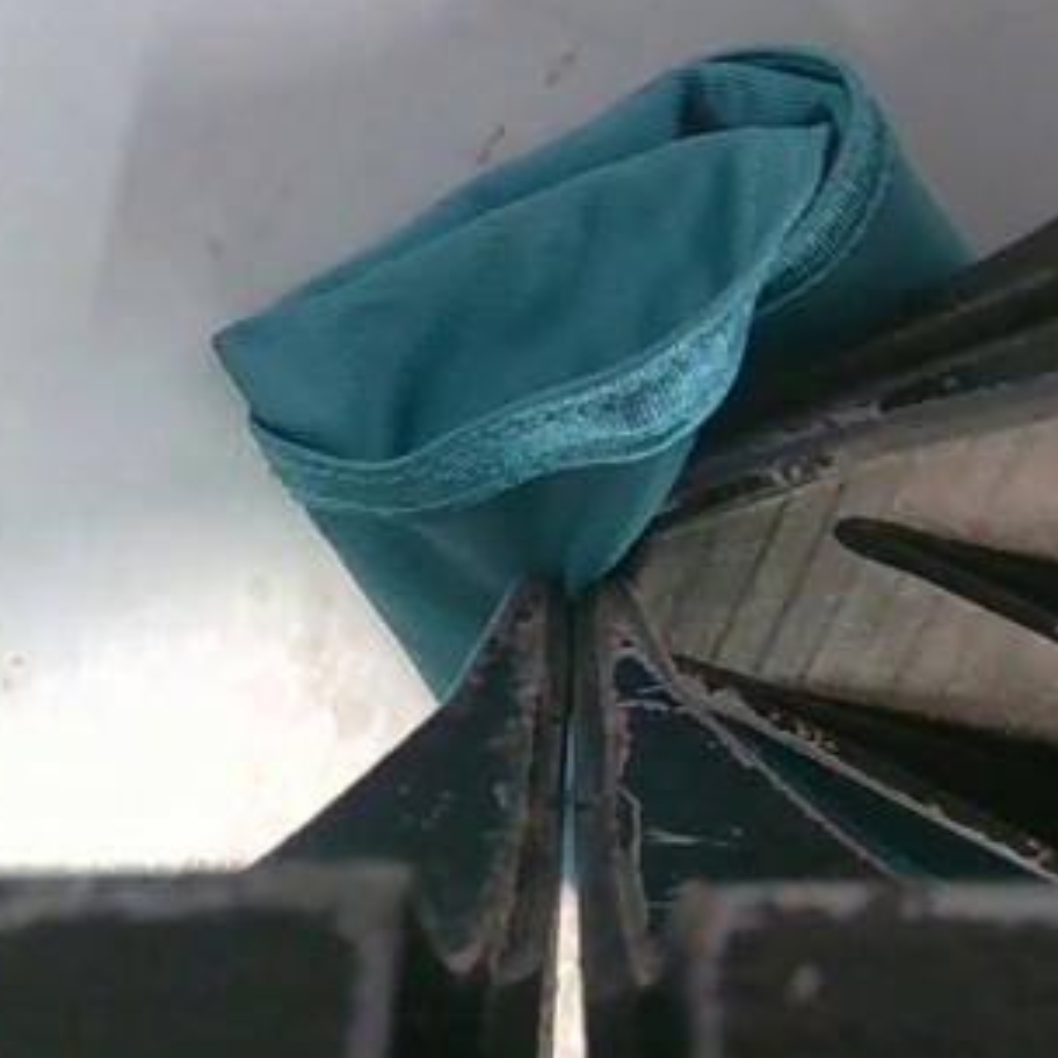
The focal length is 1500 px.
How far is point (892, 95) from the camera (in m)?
0.180
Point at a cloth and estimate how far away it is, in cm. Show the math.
Location: (492, 374)
Edges: (319, 520), (880, 114)
Span in the image = √((880 − 319)² + (520 − 114)²) = 693 px
Real span ≈ 6.8 cm
Depth = focal length × real span ÷ span in the image = 1500 × 6.8 ÷ 693 = 14.7 cm
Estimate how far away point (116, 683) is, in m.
0.154
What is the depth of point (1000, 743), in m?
0.153
